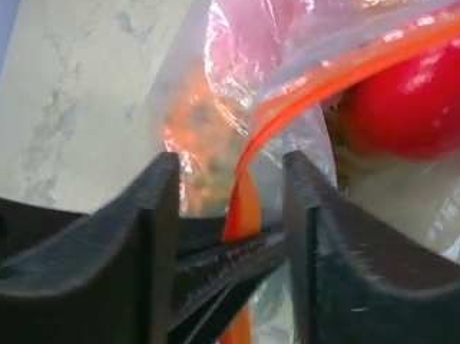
Placing a thin print of this photo face up on a lightbox and looking down, which side would the glossy red fruit located at (x=420, y=109) appear on: left or right?
A. right
B. left
=> A.
To fix the centring error on the glossy red fruit located at (x=420, y=109), should the camera be rotated left or right?
A. right
B. left
=> A.
